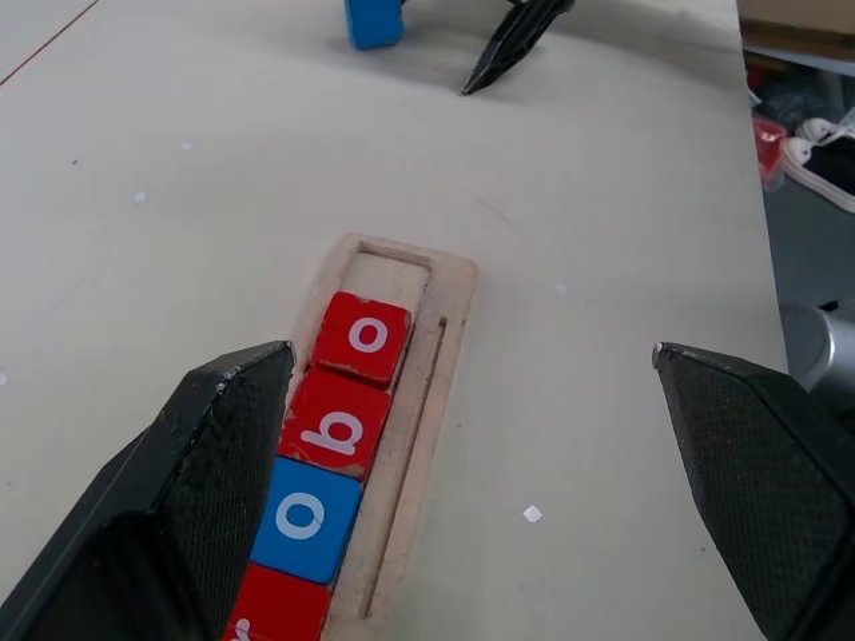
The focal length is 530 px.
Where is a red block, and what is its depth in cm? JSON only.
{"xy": [337, 414], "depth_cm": 17.0}
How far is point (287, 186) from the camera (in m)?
0.237
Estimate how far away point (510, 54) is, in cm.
28.2
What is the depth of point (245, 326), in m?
0.198
